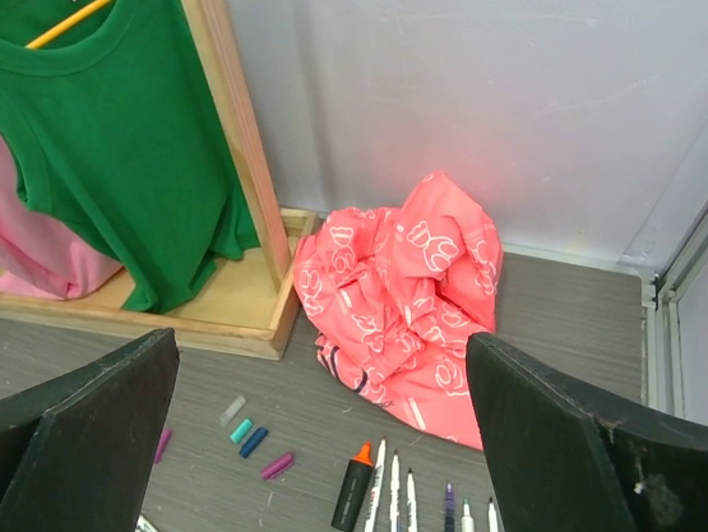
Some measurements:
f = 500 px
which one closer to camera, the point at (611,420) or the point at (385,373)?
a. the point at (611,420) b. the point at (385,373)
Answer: a. the point at (611,420)
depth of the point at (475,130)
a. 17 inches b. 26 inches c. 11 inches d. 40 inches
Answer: b. 26 inches
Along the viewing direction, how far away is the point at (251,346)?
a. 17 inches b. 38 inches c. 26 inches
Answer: c. 26 inches
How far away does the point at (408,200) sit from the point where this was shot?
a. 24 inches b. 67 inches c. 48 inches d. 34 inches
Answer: a. 24 inches
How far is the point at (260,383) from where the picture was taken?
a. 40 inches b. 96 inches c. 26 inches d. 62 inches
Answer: c. 26 inches
